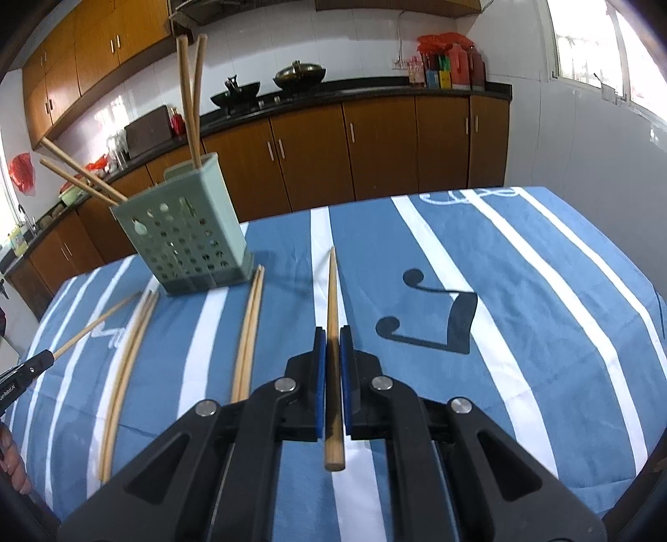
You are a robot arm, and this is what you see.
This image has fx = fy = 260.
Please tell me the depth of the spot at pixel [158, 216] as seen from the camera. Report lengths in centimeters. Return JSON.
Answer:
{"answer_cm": 21.2}
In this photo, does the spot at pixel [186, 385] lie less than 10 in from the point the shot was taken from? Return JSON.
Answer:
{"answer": true}
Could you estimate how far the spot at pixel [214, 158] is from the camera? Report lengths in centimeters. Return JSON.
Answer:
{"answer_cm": 21.8}
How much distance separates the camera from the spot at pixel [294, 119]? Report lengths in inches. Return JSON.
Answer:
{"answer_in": 43.7}
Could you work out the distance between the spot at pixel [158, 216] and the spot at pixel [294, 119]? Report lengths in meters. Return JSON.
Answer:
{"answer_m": 1.142}
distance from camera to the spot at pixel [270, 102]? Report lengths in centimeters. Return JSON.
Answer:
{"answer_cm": 118.2}
